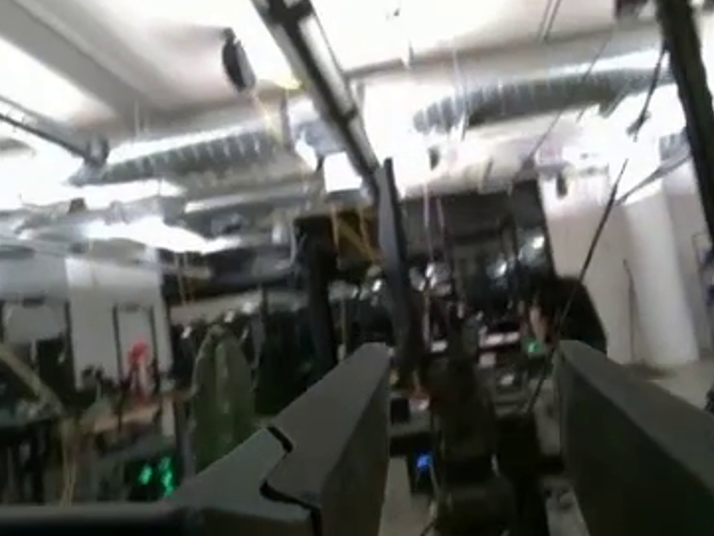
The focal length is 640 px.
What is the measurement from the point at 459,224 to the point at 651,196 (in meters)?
1.714

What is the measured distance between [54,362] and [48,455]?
2.603 feet

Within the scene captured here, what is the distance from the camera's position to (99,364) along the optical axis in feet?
16.815

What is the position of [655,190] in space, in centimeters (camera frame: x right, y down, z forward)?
(256.7, -66.0, 528.3)

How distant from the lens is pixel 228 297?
17.980 feet

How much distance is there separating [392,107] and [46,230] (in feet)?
10.027

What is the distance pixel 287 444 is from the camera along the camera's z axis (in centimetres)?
7.1

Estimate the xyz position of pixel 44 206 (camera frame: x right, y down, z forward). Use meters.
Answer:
(-2.522, -0.501, 5.383)

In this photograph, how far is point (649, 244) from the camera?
522.1 centimetres

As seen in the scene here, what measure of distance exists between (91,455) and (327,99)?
314.6 centimetres

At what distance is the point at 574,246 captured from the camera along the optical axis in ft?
16.902

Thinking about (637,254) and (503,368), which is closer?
(503,368)

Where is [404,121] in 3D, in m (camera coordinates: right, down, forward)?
(0.349, -1.046, 4.548)

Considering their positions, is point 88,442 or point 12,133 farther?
point 88,442

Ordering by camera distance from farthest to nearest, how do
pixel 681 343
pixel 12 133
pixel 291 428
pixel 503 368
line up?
1. pixel 681 343
2. pixel 12 133
3. pixel 503 368
4. pixel 291 428

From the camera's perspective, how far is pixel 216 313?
544.5cm

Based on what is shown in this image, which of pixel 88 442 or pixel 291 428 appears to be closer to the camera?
pixel 291 428

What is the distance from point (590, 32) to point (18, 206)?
14.783ft

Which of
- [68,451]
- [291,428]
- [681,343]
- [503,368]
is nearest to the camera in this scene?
[291,428]

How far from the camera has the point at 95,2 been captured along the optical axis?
130.73 inches

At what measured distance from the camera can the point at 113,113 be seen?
14.464 feet

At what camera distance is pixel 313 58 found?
9.270ft

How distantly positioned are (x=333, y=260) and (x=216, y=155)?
3.604 meters
